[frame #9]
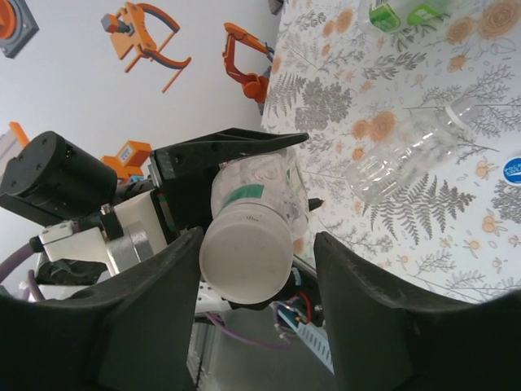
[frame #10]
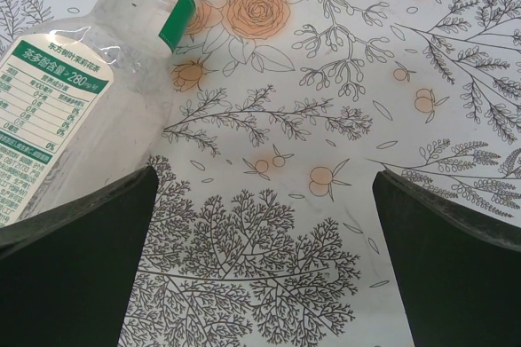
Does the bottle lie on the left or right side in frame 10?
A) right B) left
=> B)
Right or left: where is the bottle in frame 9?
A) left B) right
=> B)
